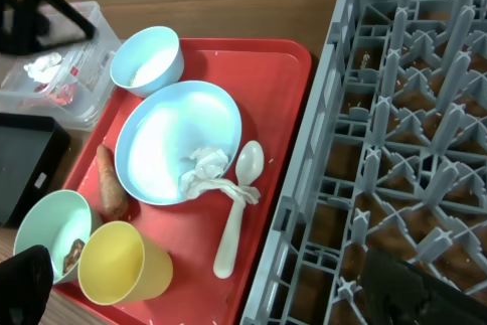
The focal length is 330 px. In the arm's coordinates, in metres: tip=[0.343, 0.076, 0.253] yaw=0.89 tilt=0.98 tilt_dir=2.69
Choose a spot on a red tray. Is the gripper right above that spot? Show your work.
Red tray: at (258, 67)
Spot straight below the gripper: (298, 308)
Offset right in the image ≈ -0.017 m
Offset up in the image ≈ 0.307 m
Image right, in the arm's axes = (cos(yaw), sin(yaw)) = (cos(0.89), sin(0.89)) = (0.629, 0.777)
Image up, in the arm's axes = (-sin(yaw), cos(yaw)) = (-0.777, 0.629)
Move = offset right * image right + offset up * image up = -0.017 * (0.629, 0.777) + 0.307 * (-0.777, 0.629) = (-0.249, 0.180) m
New position = tip + move = (0.343, 0.076) + (-0.249, 0.180) = (0.094, 0.256) m
Distance to move = sqrt((-0.249)^2 + 0.180^2) = 0.307 m
Lined up (within 0.02 m)? 0.307 >= 0.02, so no
